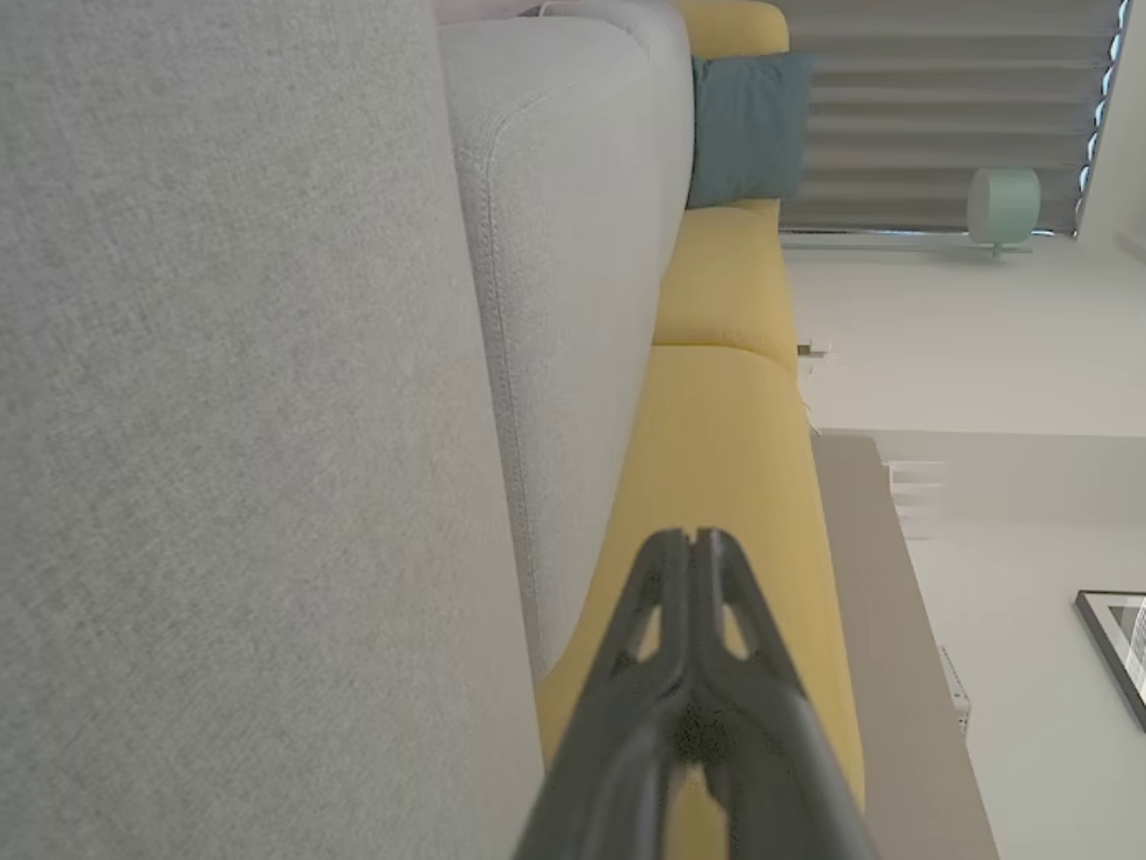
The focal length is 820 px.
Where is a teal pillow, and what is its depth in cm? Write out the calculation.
Location: (748, 87)
Edge pixels: (748, 196), (754, 57)
Span in the image = √((754 - 748)² + (196 - 57)²) = 139 px
True span ≈ 42.9 cm
Depth = focal length · true span / span in the image = 820 · 42.9 / 139 = 253.1 cm
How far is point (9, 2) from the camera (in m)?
0.137
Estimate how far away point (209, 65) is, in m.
0.191
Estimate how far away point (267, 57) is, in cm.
21.6
